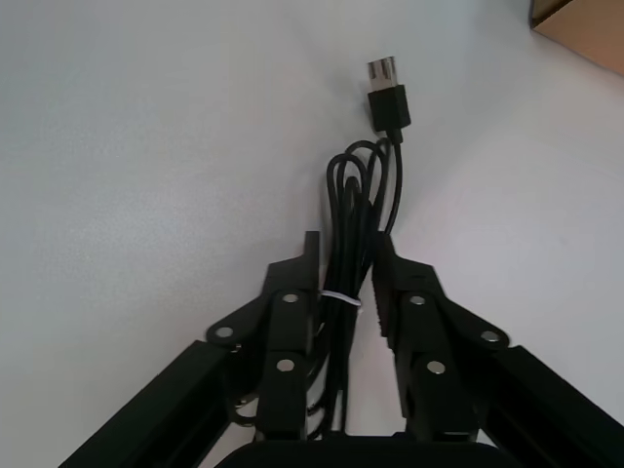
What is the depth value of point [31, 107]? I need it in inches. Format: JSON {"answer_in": 6.9}
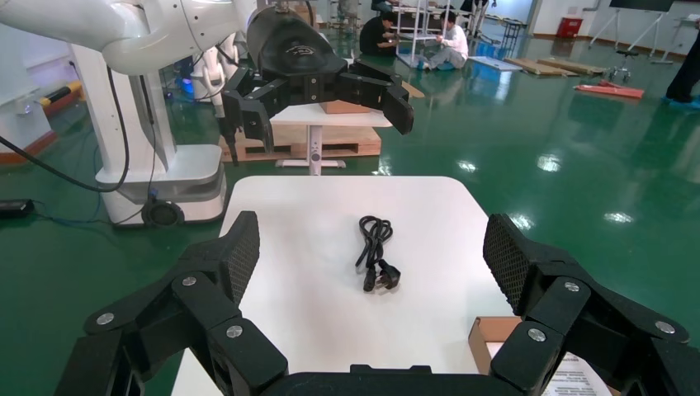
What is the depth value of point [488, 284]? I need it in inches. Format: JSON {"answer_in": 24.7}
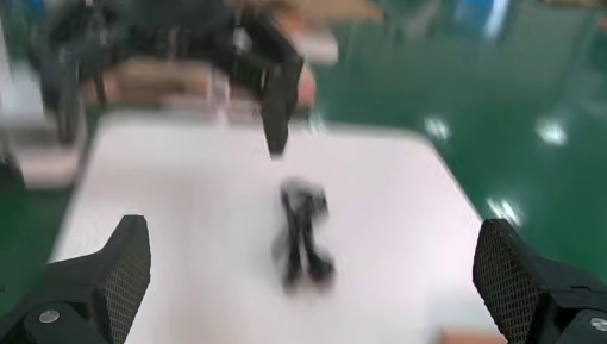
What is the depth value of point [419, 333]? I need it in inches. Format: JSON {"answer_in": 22.0}
